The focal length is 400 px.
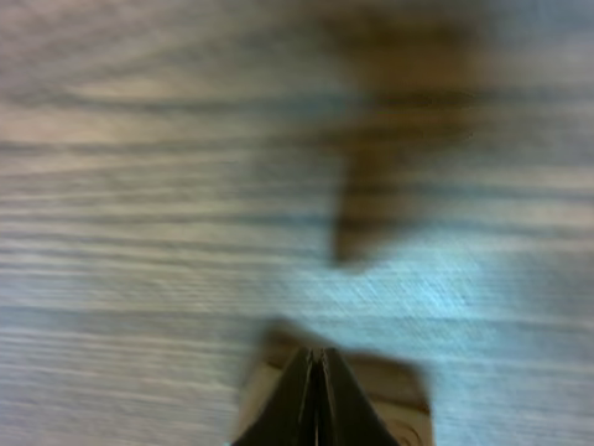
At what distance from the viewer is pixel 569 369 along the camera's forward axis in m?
0.11

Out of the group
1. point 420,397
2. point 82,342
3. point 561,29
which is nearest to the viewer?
point 561,29

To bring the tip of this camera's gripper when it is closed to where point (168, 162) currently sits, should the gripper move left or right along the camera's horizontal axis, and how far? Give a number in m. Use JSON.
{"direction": "left", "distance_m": 0.038}

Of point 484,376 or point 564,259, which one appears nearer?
point 564,259

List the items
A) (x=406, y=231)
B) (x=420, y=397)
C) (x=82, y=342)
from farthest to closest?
(x=82, y=342)
(x=420, y=397)
(x=406, y=231)

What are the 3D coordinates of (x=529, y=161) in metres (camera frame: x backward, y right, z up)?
(-0.086, 0.052, 0.014)

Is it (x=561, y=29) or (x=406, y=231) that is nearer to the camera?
(x=561, y=29)

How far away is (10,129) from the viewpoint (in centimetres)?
11.6

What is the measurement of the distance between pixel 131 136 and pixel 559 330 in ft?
0.41

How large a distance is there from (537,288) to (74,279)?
14.1 centimetres

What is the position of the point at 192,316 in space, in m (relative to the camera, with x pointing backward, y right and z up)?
(-0.132, -0.034, -0.030)

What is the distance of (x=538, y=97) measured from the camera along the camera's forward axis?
0.08m

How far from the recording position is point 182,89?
0.325 feet

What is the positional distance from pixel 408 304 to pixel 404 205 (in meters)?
0.03

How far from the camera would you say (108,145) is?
11.1 cm

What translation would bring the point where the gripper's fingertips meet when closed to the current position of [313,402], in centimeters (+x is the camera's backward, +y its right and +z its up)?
(1.5, -0.1, -0.1)

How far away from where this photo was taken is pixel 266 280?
0.12 meters

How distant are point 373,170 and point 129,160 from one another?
0.217ft

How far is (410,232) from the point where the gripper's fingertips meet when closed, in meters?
0.04

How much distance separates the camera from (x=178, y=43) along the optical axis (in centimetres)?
9.4

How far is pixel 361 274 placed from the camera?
110 mm

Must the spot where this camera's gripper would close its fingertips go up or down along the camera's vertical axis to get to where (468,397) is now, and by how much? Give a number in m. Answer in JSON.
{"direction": "down", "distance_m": 0.019}

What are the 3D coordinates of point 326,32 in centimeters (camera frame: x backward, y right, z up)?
(-8.5, 0.6, 4.1)

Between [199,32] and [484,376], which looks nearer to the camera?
[199,32]

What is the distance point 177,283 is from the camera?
127mm

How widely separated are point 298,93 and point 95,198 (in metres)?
0.07

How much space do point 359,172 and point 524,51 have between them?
0.04 m
